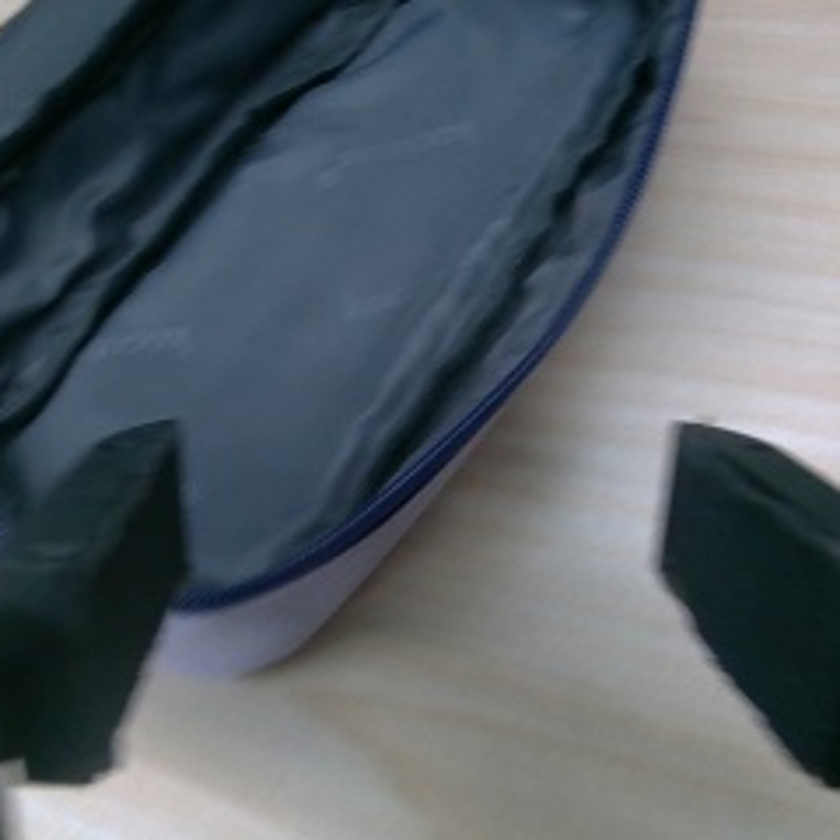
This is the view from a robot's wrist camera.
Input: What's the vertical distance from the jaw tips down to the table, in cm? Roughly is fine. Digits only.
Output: 5
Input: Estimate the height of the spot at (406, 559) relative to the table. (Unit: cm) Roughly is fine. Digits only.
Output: 0
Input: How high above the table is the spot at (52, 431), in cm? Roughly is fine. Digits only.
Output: 0
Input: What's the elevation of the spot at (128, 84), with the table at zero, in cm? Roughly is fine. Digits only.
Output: 2
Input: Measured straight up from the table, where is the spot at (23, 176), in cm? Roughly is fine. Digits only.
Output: 2
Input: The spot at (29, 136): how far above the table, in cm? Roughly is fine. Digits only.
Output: 3
